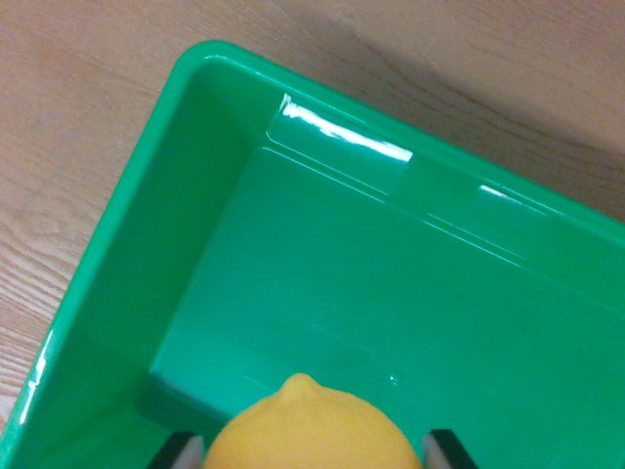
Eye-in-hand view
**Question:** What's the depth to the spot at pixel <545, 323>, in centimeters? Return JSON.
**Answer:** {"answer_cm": 43.3}

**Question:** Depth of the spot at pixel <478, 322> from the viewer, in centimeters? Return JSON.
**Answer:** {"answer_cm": 43.7}

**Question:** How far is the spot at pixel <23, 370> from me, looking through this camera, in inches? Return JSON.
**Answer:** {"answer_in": 18.8}

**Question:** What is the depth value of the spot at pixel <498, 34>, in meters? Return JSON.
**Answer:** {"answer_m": 0.441}

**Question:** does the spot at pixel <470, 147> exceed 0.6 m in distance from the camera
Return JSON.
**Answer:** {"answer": false}

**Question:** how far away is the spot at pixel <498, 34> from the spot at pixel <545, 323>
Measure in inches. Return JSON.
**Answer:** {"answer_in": 8.4}

